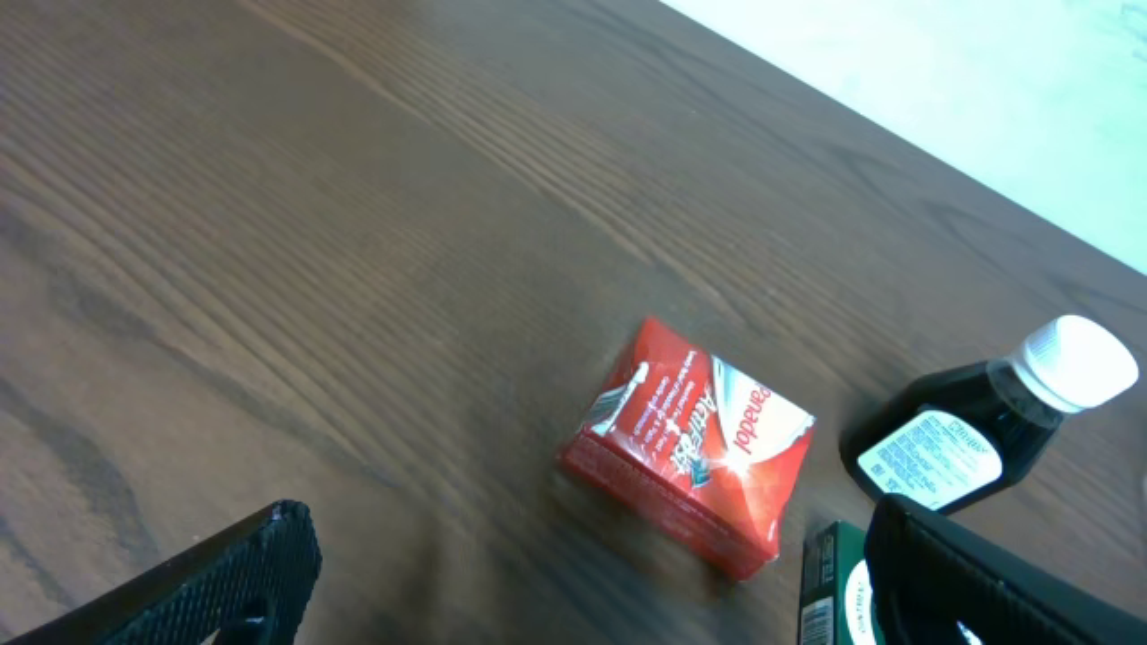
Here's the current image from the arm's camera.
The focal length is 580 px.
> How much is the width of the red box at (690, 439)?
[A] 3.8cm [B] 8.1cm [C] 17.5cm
B
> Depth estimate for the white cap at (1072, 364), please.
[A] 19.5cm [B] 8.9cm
A
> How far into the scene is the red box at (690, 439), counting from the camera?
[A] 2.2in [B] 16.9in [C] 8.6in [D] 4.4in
C
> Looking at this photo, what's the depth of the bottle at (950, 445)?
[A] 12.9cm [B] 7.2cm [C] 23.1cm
C
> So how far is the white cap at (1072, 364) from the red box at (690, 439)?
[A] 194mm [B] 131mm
B
